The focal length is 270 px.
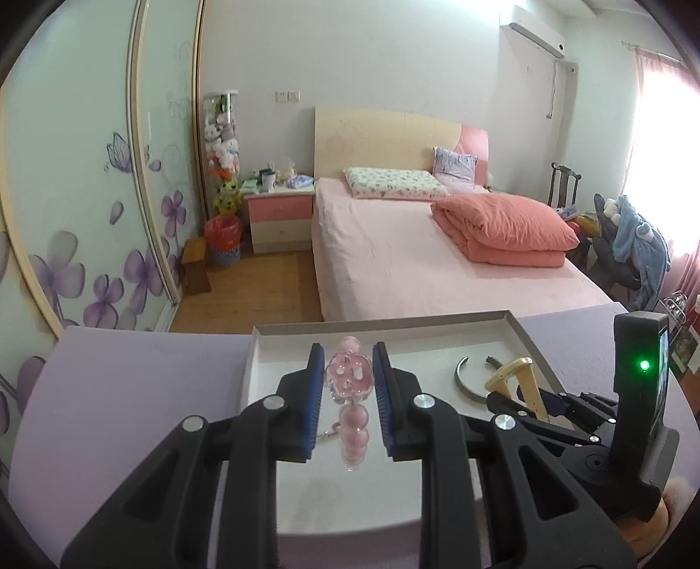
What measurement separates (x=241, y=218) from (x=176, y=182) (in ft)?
1.916

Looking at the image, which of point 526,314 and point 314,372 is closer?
point 314,372

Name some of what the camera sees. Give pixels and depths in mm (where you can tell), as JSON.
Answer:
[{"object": "bed", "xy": [438, 262], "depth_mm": 1077}, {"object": "pink bead bracelet", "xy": [350, 380]}, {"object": "shallow white tray", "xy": [516, 328], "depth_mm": 303}]

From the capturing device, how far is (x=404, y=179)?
1.713m

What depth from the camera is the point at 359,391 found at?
0.362 ft

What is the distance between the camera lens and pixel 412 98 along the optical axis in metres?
1.673

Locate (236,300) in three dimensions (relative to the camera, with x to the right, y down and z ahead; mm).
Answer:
(-650, 85, 1445)

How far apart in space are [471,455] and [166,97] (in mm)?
1810

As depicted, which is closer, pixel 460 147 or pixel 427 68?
pixel 427 68

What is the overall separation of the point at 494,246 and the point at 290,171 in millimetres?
1433

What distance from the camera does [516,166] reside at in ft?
6.943

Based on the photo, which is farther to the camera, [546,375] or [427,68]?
[427,68]

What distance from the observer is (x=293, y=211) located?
1.718 meters

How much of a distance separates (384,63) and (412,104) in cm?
39.9

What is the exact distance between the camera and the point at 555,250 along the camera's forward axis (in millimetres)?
1079

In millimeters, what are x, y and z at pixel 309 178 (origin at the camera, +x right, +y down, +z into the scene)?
(-286, -759, 1786)

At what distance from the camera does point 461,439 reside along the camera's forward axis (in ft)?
0.187

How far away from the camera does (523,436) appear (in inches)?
2.12
